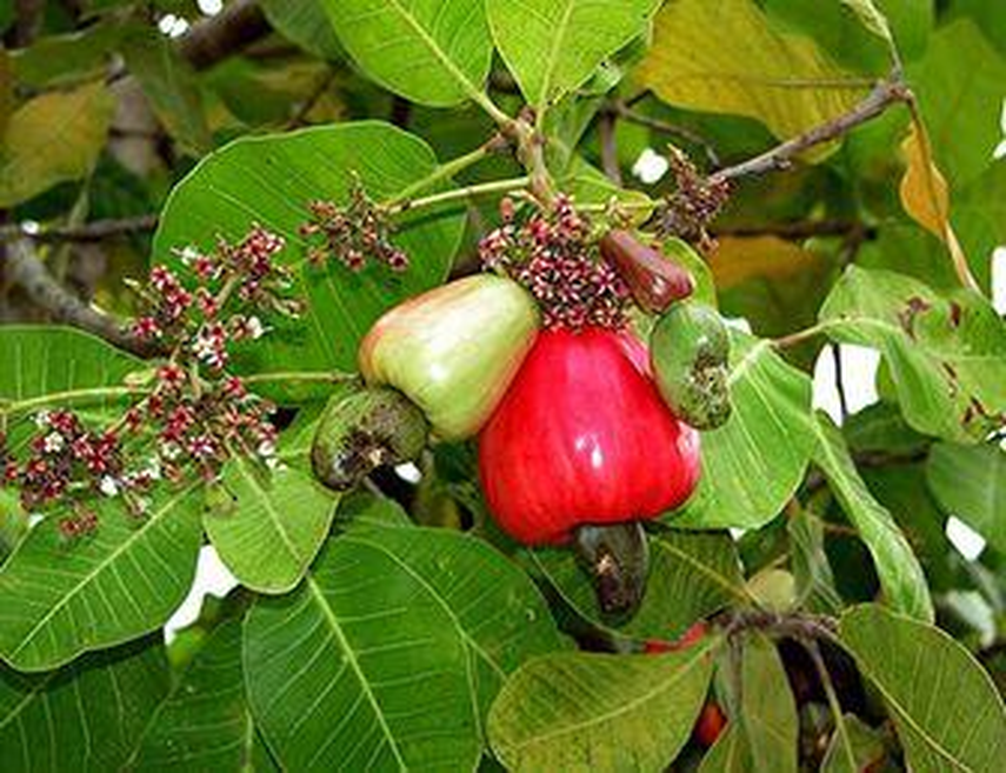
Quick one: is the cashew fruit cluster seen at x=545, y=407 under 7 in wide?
Yes.
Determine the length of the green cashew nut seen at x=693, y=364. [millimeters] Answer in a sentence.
The span of the green cashew nut seen at x=693, y=364 along its longest direction is 35 mm.
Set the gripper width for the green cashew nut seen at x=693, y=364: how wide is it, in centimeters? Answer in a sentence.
The span of the green cashew nut seen at x=693, y=364 from edge to edge is 2 cm.
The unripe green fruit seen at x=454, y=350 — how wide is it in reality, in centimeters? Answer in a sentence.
The physical width of the unripe green fruit seen at x=454, y=350 comes out to 4 cm.
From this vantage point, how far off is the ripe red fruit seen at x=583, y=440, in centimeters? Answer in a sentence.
In this image, the depth of the ripe red fruit seen at x=583, y=440 is roughly 90 cm.
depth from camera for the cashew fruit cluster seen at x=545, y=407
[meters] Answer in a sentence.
Relative to the camera, the cashew fruit cluster seen at x=545, y=407 sits at a depth of 0.91 m.
